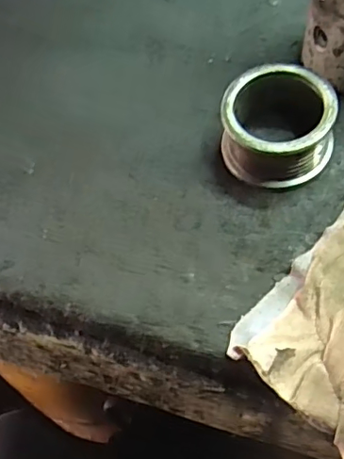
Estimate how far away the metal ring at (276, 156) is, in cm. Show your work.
Edges: (278, 63), (278, 190)
Actual size: about 7.0 cm
Apparent size = 190 - 63 = 127 px
Focal length: about 550 px
Depth = focal length * actual size / apparent size = 550 * 7.0 / 127 = 30.3 cm
